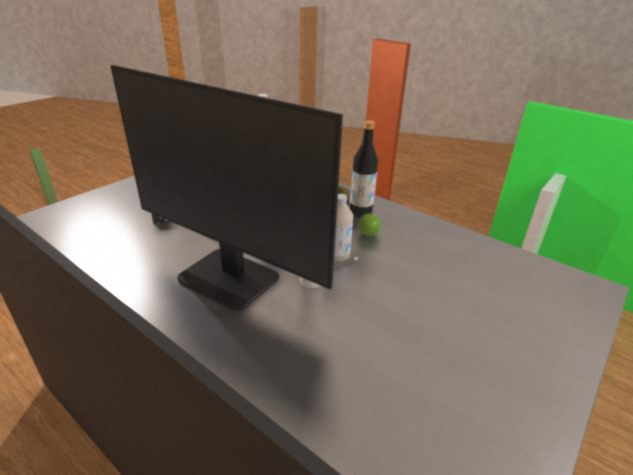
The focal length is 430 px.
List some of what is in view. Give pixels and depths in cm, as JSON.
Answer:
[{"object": "monitor", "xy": [235, 179], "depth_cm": 92.0}, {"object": "bottle", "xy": [364, 174], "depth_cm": 130.4}]

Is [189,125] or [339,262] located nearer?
[189,125]

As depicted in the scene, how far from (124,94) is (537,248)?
1.98 meters

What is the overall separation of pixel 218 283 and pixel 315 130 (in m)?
0.50

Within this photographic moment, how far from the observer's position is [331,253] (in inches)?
34.04

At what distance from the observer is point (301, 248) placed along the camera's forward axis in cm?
90.4

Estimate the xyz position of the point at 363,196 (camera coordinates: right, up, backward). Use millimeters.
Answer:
(147, 127, -1344)

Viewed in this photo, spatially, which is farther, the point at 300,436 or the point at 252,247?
the point at 252,247

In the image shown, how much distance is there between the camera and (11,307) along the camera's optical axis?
1372 mm

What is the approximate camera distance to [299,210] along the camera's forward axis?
86.0cm

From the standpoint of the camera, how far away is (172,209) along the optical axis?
43.22 inches

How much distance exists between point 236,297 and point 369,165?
0.56 m

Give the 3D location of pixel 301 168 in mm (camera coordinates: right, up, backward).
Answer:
(-27, 129, -807)

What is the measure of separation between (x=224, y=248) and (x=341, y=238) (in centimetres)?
30.5

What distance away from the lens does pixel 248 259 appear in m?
1.16

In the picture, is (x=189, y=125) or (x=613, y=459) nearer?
(x=189, y=125)

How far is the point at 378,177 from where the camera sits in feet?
9.12

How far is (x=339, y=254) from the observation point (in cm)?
117.3
